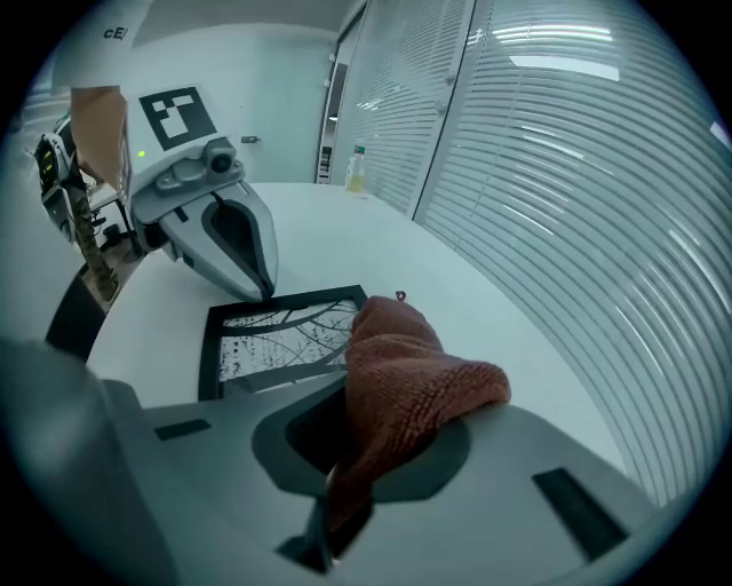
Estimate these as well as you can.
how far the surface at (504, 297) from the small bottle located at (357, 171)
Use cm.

63.1 centimetres.

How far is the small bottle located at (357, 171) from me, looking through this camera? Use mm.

579 millimetres.

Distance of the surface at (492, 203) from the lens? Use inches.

11.6 inches.

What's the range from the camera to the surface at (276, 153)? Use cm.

153.7 centimetres.

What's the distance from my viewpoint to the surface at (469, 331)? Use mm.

198 millimetres.

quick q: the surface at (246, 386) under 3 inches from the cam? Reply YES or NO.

NO.

